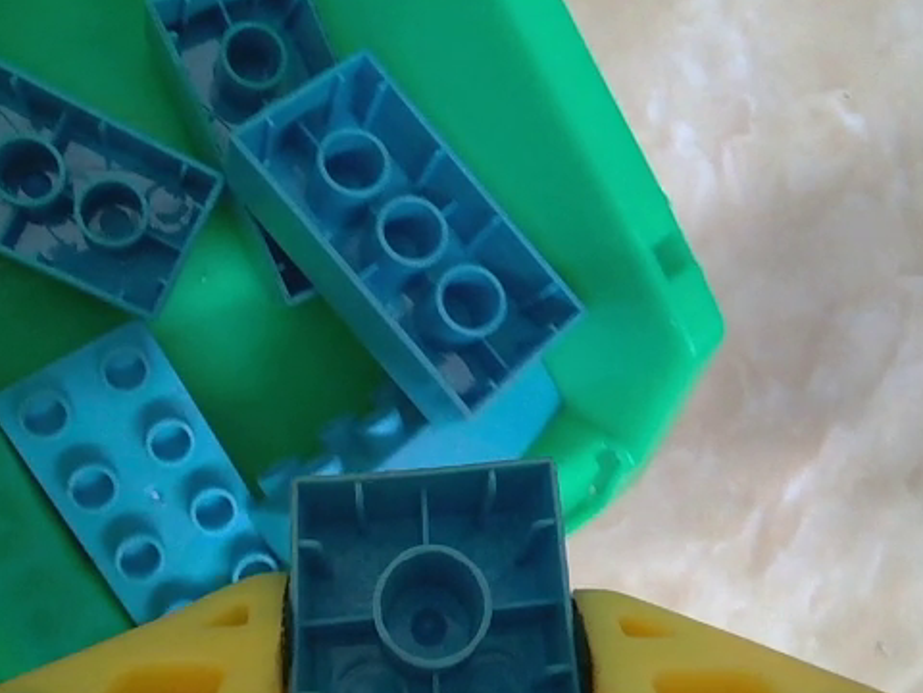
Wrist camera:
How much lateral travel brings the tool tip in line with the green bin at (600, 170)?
2.5 cm to the right
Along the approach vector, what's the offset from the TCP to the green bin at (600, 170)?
around 4.9 cm
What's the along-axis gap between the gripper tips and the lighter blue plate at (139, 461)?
around 5.2 cm
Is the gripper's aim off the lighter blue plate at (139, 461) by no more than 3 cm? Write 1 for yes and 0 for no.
0
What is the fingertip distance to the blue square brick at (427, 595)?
around 1.2 cm
